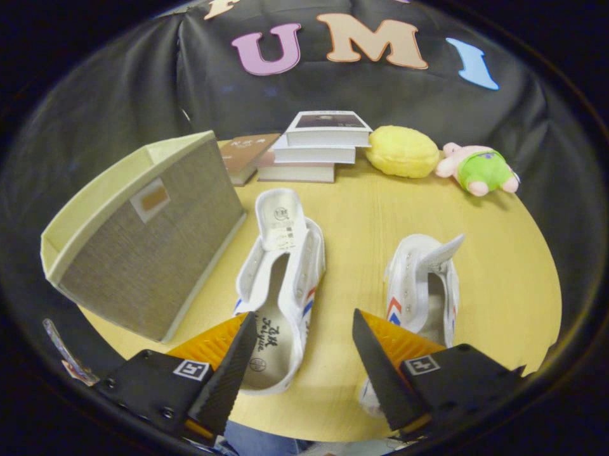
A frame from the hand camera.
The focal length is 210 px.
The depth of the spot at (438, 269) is 15.7 centimeters.
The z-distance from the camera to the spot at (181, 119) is 78.3 centimeters.
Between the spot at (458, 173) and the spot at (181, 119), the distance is 116.8 centimeters.
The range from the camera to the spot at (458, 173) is 35.3 centimeters.
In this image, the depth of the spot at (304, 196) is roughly 37.6 centimeters.
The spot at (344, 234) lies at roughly 30.3 centimeters from the camera.
